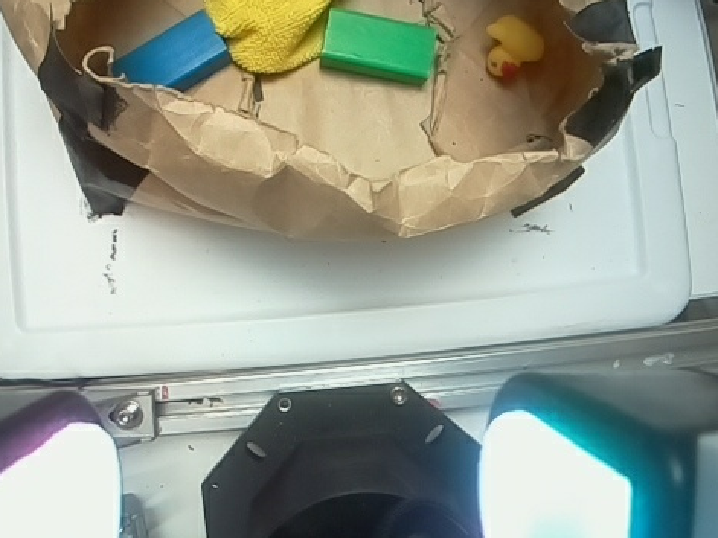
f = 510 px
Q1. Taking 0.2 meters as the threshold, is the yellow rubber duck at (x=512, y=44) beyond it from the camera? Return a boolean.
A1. true

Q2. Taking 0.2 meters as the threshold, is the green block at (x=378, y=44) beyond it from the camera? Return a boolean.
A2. true

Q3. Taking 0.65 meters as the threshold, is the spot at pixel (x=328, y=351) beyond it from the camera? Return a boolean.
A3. false

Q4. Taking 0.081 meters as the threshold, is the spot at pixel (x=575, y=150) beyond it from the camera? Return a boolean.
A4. true

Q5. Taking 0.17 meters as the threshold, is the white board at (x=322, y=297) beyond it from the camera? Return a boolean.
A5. true

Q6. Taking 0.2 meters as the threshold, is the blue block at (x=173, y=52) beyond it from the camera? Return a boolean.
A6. true

